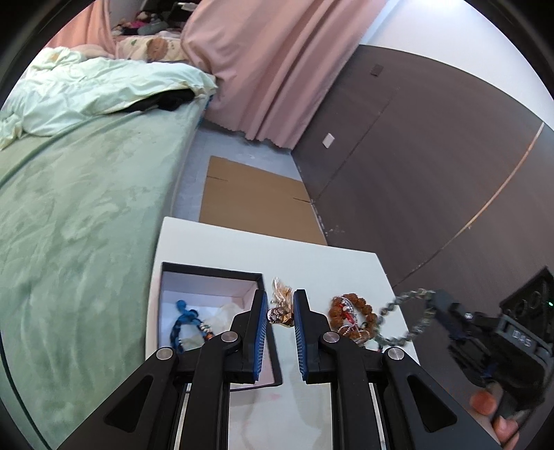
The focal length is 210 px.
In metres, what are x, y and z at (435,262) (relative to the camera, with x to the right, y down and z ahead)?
(0.555, 0.076, 0.604)

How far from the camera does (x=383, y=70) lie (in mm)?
850

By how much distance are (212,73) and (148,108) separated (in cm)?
97.1

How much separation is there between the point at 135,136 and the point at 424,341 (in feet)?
3.461

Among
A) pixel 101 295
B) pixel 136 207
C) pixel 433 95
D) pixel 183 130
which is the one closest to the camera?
pixel 101 295

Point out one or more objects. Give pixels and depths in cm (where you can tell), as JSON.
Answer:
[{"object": "blue bracelet", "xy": [183, 320]}, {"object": "gold rhinestone brooch", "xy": [281, 307]}, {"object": "green bed", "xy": [76, 221]}, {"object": "white table", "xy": [311, 262], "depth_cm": 35.5}, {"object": "black box", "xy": [211, 272], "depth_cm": 20.1}, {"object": "dark wall panel", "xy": [432, 172], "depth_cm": 64.1}]

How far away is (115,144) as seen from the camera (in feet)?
1.031

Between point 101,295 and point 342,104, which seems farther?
point 342,104

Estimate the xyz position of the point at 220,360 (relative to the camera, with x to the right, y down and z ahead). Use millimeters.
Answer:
(-20, 41, 63)

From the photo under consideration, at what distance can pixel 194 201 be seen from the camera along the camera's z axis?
3.060 ft

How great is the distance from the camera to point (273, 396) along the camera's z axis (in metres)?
0.191

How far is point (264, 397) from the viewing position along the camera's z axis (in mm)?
186

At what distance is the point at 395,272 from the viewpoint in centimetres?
75.7

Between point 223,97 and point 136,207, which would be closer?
point 136,207

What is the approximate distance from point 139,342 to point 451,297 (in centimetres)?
30.3

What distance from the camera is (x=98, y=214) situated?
21.9cm

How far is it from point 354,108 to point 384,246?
0.883 meters

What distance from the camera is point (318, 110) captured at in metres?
1.439
